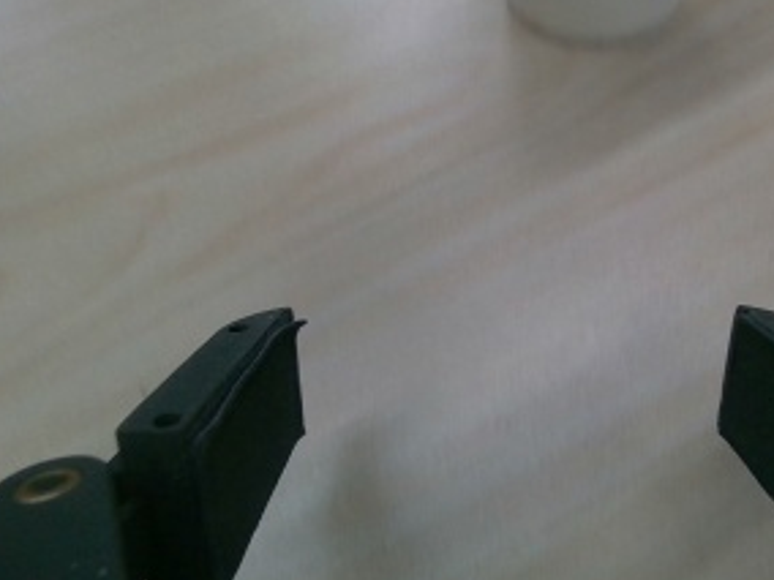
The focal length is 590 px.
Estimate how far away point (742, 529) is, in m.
0.111
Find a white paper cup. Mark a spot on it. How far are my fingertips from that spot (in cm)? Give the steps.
Where the fingertips would meet: pixel (506, 339), depth: about 11.2 cm
White paper cup: pixel (581, 9), depth: about 17.1 cm
Forward = object depth - fingertip depth = 17.1 - 11.2 = 5.9 cm
Right of the fingertips: about 2.8 cm
Down from the fingertips: about -9.2 cm
Straight-line distance = sqrt(forward^2 + right^2 + down^2) = sqrt(5.9^2 + 2.8^2 + (-9.2)^2) = 11.3 cm
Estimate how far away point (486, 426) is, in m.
0.122
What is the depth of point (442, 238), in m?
0.143
